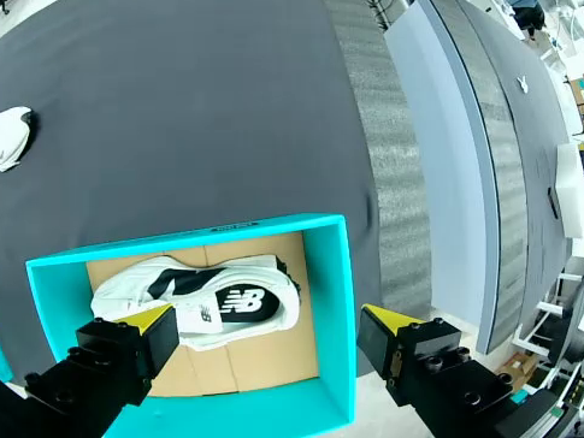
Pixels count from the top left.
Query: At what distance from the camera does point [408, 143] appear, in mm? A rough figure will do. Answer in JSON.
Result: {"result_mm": 437}
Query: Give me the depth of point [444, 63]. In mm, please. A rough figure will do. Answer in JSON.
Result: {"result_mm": 565}
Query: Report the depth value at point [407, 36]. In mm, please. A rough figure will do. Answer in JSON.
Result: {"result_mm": 661}
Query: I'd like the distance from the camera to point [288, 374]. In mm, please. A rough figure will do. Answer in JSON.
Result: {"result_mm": 380}
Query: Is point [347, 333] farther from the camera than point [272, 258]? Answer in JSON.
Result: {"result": false}
